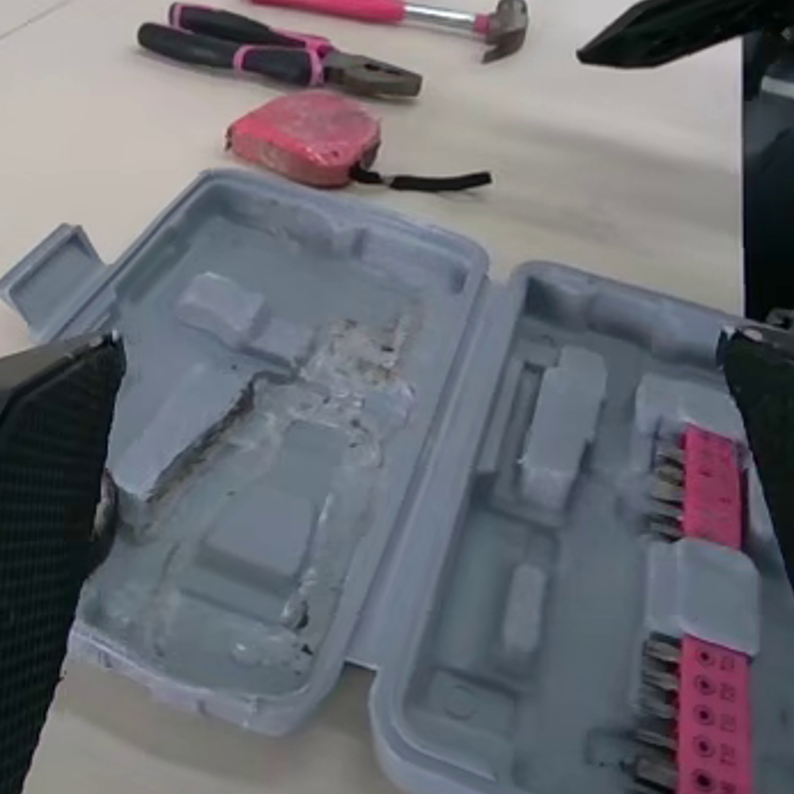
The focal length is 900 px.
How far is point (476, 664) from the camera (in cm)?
22.0
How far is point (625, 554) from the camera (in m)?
0.255
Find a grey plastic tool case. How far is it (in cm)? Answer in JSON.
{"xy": [382, 455], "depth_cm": 27.0}
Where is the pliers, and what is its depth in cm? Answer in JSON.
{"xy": [203, 37], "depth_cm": 47.8}
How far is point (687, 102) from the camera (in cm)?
52.8
